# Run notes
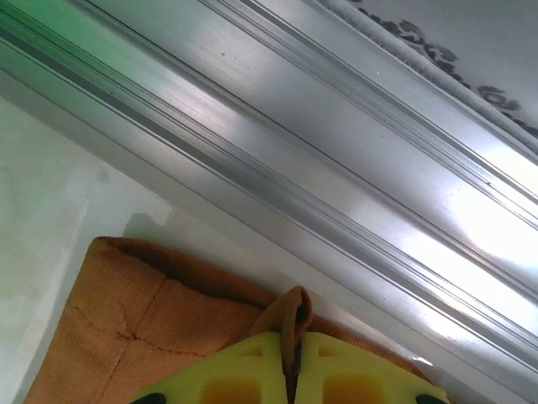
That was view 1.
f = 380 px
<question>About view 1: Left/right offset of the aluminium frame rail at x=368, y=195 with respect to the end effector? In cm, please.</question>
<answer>1.9 centimeters to the right</answer>
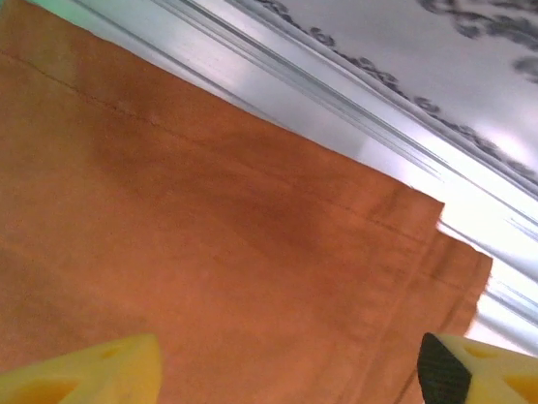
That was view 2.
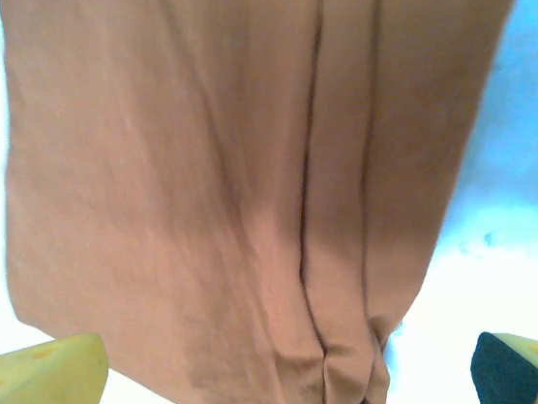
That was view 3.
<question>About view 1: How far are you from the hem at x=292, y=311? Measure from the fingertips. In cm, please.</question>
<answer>1.4 centimeters</answer>
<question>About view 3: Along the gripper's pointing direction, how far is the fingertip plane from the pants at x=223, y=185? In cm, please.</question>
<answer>10.4 centimeters</answer>
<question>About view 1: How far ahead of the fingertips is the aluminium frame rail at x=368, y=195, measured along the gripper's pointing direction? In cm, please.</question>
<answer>1.8 centimeters</answer>
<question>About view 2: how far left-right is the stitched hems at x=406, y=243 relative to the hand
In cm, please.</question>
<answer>4.9 centimeters to the right</answer>
